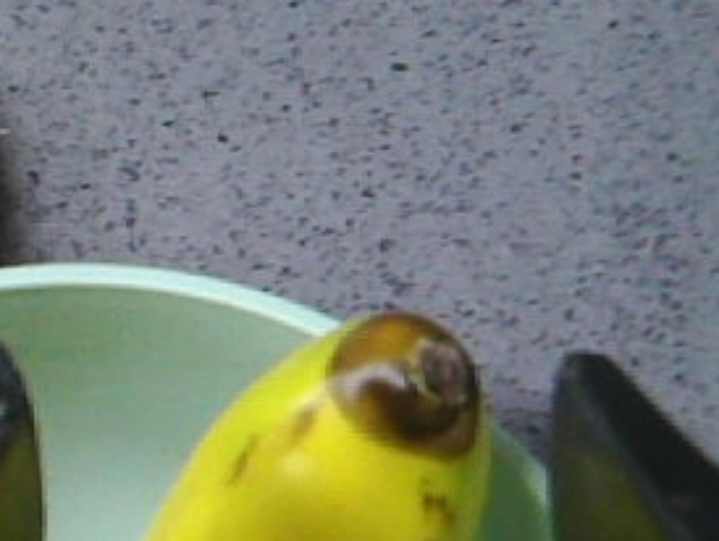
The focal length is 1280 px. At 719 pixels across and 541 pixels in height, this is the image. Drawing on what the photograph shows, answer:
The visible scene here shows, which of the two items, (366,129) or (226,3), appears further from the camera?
(226,3)

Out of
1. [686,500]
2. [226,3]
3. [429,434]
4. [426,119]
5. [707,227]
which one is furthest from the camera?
[226,3]

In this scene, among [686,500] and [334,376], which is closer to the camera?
[686,500]

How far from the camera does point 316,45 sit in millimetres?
320

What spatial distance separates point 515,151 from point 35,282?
0.141m

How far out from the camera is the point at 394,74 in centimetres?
31.2

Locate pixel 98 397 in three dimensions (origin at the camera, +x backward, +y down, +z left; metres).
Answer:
(-0.203, 0.020, 0.041)

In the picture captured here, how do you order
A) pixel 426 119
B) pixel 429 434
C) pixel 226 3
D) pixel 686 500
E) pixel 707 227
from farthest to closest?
1. pixel 226 3
2. pixel 426 119
3. pixel 707 227
4. pixel 429 434
5. pixel 686 500

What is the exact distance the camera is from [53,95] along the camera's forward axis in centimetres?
32.6

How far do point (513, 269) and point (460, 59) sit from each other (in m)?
0.057

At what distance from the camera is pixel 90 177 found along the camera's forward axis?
313 millimetres

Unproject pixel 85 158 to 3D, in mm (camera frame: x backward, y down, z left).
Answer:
(-315, -27, 68)

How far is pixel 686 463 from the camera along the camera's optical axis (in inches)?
3.87

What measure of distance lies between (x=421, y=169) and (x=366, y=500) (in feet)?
0.523

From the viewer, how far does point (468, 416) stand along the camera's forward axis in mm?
152

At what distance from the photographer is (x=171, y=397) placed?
0.201 m

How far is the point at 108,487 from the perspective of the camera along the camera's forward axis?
0.701ft

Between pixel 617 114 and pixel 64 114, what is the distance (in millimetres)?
137

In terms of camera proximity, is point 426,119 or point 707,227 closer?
point 707,227

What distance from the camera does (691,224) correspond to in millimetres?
285

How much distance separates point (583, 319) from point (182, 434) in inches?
4.18

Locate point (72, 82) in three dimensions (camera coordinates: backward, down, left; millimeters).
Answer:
(-327, -48, 75)

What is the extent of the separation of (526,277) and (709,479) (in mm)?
189
